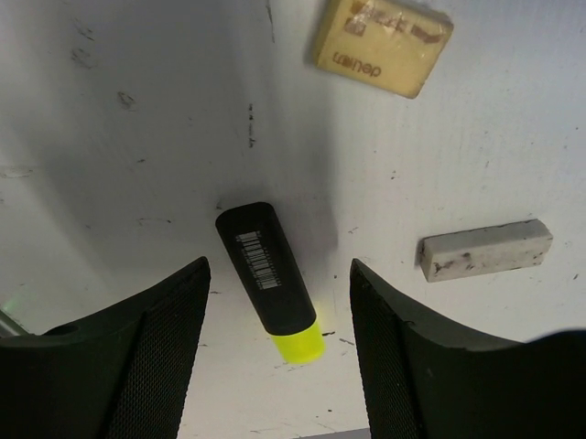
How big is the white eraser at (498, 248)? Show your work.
Actual size ≈ 5.7 cm
Endpoints: (420, 261), (551, 240)
Size in the image = √((551 - 420)² + (261 - 240)²) = 133 px
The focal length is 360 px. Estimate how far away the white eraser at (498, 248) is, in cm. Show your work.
Depth = focal length × actual size / size in the image = 360 × 5.7 / 133 = 15.4 cm
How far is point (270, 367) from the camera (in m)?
0.236
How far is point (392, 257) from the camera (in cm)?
17.2
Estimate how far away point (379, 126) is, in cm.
12.5
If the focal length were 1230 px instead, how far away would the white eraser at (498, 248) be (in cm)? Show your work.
Depth = focal length × actual size / size in the image = 1230 × 5.7 / 133 = 52.7 cm
